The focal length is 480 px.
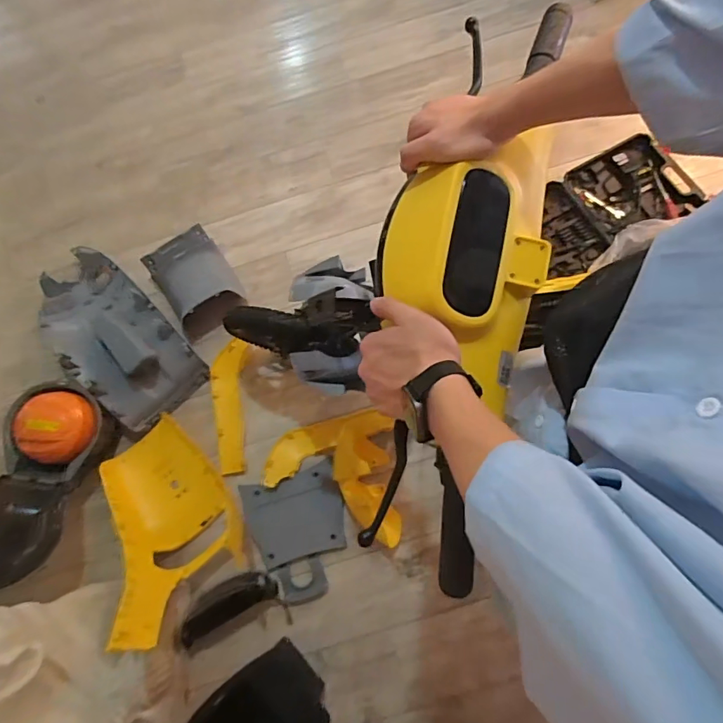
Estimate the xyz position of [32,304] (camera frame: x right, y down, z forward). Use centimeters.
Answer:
(-111.3, -19.4, 161.5)

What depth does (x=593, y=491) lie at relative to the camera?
263 millimetres

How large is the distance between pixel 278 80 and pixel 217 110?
0.263 metres

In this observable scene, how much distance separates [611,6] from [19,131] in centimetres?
229.9

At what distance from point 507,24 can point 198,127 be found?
1.243m

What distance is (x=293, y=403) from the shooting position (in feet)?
4.881

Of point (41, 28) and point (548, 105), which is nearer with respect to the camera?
point (548, 105)

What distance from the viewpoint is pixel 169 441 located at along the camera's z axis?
1431 millimetres

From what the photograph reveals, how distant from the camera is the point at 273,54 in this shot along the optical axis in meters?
1.864

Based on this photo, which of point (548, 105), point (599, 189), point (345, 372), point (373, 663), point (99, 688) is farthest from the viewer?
point (599, 189)

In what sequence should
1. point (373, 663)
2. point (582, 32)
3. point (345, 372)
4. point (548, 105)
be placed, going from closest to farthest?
1. point (548, 105)
2. point (345, 372)
3. point (373, 663)
4. point (582, 32)

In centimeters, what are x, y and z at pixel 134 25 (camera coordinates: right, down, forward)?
(-92.1, -136.1, 193.4)

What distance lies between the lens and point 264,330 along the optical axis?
1.217 m

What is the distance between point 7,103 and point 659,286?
232.5cm

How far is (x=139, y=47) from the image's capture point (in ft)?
6.196

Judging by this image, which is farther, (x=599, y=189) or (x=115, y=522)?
(x=599, y=189)

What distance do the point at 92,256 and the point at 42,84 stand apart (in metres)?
0.784

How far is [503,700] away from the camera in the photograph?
3.921 ft

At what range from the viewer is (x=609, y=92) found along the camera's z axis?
38.7cm

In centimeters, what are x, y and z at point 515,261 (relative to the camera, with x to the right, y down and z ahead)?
(15.4, -10.0, 47.6)

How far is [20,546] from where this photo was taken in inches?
47.53

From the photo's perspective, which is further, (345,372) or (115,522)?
(115,522)

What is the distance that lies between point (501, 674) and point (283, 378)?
100.0 cm
